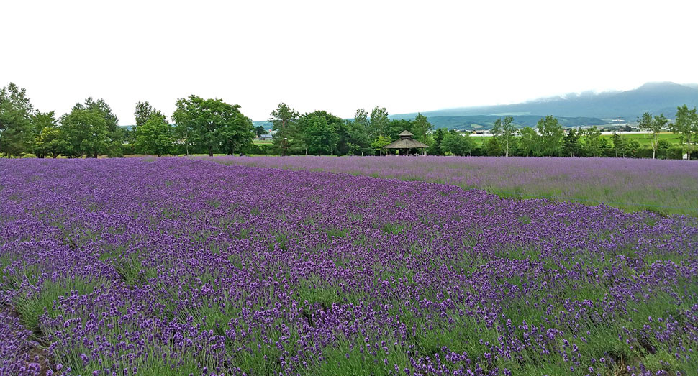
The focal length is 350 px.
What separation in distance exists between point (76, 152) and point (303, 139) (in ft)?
89.5

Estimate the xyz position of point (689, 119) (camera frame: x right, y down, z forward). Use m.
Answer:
(33.62, -6.74, 34.31)

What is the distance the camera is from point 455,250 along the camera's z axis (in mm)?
3438

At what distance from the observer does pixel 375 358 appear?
1857mm

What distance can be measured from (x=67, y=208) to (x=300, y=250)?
4.55 meters

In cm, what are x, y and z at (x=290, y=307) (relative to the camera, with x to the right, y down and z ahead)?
(-41, 85, 246)

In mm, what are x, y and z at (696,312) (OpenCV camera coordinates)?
(2079, 745, 2082)

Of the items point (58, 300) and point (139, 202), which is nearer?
point (58, 300)

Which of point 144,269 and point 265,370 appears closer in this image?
point 265,370

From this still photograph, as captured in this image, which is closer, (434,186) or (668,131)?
(434,186)

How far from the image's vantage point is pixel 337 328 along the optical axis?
208cm

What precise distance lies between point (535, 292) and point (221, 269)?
2.56 m

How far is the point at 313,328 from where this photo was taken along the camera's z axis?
6.93 ft

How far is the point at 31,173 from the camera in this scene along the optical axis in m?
11.2

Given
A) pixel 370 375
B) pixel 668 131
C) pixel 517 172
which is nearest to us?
pixel 370 375

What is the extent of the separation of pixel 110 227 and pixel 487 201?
5865 millimetres

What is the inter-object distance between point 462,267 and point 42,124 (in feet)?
204

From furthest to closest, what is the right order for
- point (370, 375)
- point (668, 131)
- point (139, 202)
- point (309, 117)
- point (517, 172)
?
1. point (309, 117)
2. point (668, 131)
3. point (517, 172)
4. point (139, 202)
5. point (370, 375)

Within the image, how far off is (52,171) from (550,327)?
15.3 metres

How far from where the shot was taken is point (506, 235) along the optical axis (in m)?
3.91

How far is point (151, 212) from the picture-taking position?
5.33 m

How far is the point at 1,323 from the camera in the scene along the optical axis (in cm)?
217

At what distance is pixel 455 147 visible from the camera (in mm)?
53594
